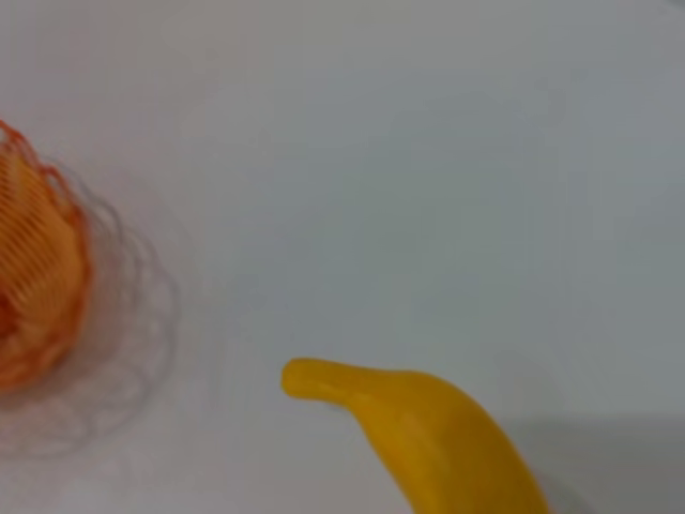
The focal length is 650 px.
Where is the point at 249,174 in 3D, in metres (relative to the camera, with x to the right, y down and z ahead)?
(-0.054, -0.046, 0.352)

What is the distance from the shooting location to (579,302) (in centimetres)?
28.4

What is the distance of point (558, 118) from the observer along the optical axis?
0.349 metres

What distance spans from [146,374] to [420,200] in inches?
6.07

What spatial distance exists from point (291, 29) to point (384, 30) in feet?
0.198

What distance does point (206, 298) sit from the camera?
1.014 feet

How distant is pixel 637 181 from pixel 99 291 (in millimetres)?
268

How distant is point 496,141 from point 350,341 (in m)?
0.138

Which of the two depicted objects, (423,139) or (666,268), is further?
(423,139)

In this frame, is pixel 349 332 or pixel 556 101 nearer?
pixel 349 332

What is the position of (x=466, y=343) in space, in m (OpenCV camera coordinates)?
(0.050, 0.037, 0.279)

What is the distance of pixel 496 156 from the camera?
1.110 feet

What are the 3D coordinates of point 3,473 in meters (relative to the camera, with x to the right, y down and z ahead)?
(-0.143, 0.089, 0.271)

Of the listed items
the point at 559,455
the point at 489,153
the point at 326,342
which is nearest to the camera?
the point at 559,455

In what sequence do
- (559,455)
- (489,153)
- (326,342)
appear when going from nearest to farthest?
(559,455)
(326,342)
(489,153)

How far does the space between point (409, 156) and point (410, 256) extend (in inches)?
2.55

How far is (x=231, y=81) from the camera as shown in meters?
0.396

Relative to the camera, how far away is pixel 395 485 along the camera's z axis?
0.248 metres

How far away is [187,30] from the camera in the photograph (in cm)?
43.0

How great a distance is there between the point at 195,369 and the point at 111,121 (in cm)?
18.0

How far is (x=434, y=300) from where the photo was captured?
0.293 metres

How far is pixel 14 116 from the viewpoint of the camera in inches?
15.77

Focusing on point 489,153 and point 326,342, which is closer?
point 326,342
